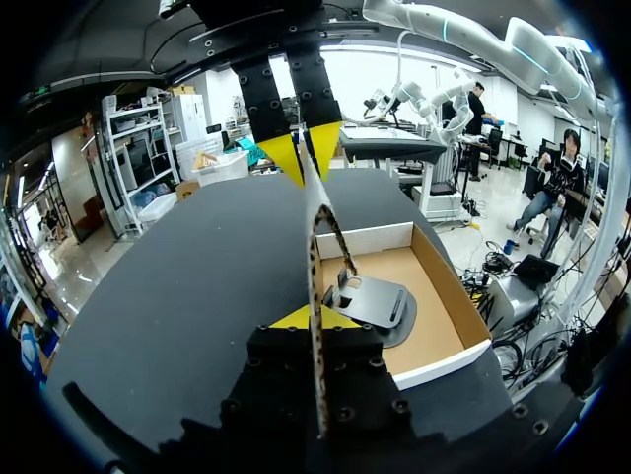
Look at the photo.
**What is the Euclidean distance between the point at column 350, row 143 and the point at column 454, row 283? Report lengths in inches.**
Approximately 46.0 in.

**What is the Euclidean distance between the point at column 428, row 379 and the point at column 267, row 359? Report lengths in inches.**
Approximately 5.6 in.

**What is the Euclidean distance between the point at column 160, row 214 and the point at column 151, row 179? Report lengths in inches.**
Approximately 68.0 in.

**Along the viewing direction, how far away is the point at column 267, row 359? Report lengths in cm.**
Its depth is about 7.0 cm.

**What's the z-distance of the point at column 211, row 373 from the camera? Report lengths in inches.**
The camera is 5.8 in from the point at column 211, row 373.

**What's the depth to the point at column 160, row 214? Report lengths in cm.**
Its depth is about 145.3 cm.

